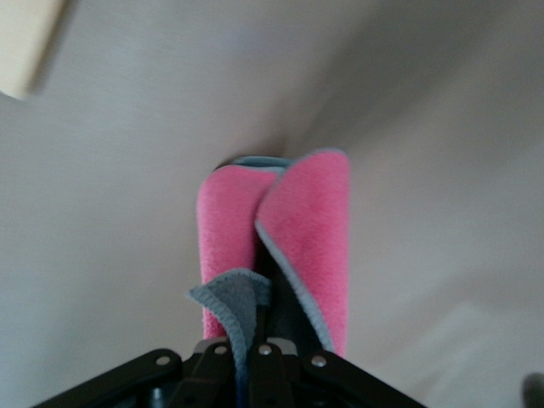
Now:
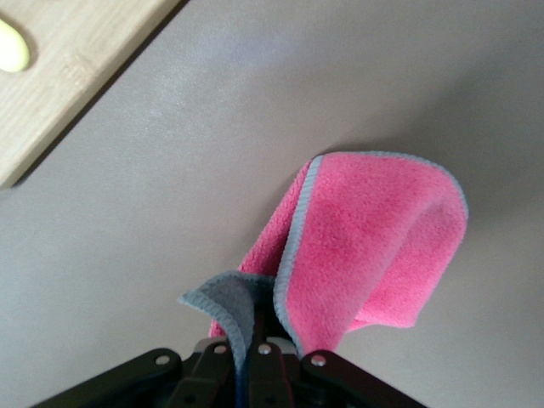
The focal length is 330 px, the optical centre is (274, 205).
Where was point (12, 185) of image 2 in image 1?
[32, 89]
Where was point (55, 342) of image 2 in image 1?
[104, 222]
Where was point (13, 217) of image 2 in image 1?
[40, 119]
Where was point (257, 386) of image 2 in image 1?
on the gripper
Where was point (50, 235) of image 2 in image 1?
[74, 126]
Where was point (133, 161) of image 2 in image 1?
[121, 40]
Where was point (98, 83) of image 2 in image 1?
out of view
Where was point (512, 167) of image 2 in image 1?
out of view
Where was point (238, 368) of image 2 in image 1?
on the gripper
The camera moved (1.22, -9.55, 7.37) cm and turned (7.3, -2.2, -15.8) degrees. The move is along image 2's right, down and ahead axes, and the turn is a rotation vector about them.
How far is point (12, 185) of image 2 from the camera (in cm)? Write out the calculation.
In image 1: (32, 89)
Lens distortion: small
Corrected for the turn = (32, 89) rotated by (-7.3, 2.2, 15.8) degrees = (93, 81)
Disparity in y = 81 - 185 = -104 px
Pixels from centre = 81 - 205 = -124 px
Depth = (focal length * move down - pixels from centre * move ahead) / disparity = (330 * (-9.55) - (-124) * 7.37) / (-104) = (-3151.5 - (-913.88)) / (-104) = -2237.62 / (-104) = 21.5 cm
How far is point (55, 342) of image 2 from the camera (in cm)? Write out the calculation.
In image 1: (104, 222)
Lens distortion: small
Corrected for the turn = (104, 222) rotated by (-7.3, 2.2, 15.8) degrees = (115, 218)
Disparity in y = 218 - 342 = -124 px
Pixels from centre = 218 - 205 = 13 px
Depth = (focal length * move down - pixels from centre * move ahead) / disparity = (330 * (-9.55) - 13 * 7.37) / (-124) = (-3151.5 - 95.81) / (-124) = -3247.31 / (-124) = 26.2 cm
